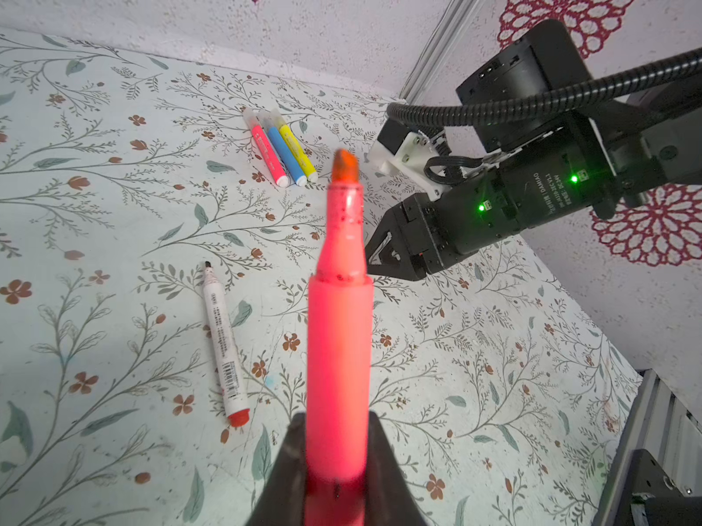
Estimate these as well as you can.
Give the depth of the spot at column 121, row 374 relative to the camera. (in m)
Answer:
0.197
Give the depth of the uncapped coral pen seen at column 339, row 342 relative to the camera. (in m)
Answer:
0.063
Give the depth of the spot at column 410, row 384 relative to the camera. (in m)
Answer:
0.302
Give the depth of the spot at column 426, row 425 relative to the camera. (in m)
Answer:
0.285
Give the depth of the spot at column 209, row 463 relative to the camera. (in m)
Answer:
0.195
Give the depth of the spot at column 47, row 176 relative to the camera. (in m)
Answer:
0.243
